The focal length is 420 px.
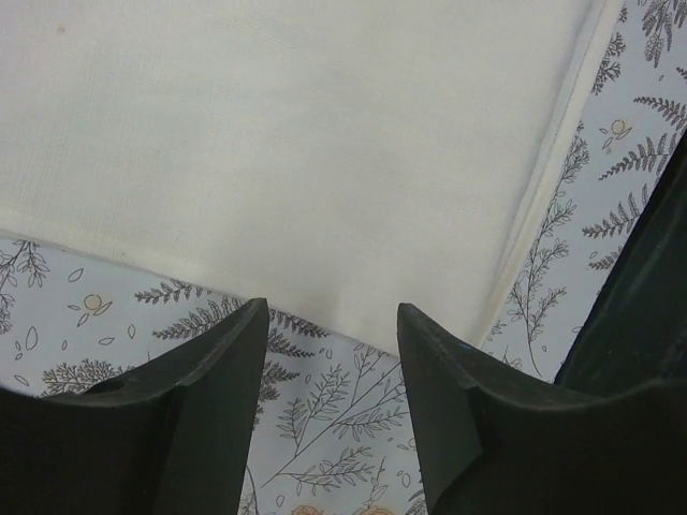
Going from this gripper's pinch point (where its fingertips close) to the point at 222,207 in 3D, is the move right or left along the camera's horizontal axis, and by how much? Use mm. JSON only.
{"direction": "left", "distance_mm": 50}

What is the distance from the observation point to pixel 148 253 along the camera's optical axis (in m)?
0.191

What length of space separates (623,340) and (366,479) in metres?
0.168

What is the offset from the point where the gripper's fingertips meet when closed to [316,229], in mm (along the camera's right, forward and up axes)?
(-8, 52, 33)

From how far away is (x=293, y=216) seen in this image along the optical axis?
19.8cm

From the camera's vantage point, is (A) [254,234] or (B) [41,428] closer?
(B) [41,428]

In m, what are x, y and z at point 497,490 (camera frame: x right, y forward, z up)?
(0.025, 0.065, -0.036)

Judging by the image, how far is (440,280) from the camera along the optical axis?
21.7 cm

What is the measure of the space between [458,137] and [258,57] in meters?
0.100

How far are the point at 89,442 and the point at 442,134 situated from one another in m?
0.191

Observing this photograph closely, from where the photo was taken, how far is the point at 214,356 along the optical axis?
0.303 ft

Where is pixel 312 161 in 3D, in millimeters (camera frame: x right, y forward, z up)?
(-10, 195, 46)

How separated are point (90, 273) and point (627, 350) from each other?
29.1 cm

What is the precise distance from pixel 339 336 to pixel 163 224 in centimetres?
10.0

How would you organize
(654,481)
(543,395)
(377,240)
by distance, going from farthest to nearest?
(377,240), (543,395), (654,481)

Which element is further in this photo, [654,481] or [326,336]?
[326,336]

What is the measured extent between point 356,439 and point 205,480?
15.5 cm

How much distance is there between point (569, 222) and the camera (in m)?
0.223

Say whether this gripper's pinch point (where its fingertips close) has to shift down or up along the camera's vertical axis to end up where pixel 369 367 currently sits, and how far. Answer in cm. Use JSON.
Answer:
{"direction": "down", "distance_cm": 3.7}

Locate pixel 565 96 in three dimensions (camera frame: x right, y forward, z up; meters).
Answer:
(0.115, 0.208, 0.083)

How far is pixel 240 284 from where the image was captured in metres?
0.200

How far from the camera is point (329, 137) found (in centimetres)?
19.4

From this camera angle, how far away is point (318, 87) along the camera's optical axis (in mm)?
188

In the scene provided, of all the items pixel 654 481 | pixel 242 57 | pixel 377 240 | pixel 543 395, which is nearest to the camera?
pixel 654 481

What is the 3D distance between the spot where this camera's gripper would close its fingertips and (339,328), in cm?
6.5

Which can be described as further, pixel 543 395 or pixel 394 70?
pixel 394 70

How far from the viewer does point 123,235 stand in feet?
0.617
